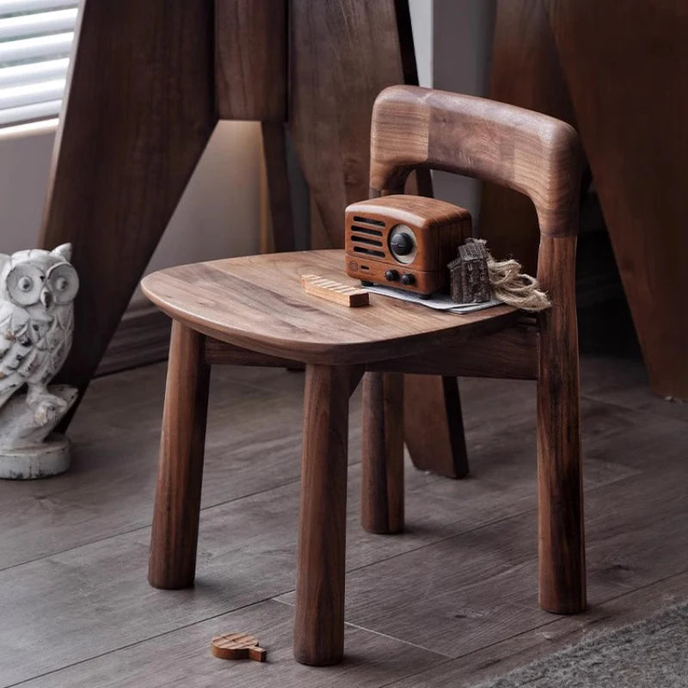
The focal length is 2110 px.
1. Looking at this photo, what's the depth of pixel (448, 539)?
2.04 meters.
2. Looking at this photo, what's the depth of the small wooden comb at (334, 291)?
1.79 meters.
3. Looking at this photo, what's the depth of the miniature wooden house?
1.78 meters.
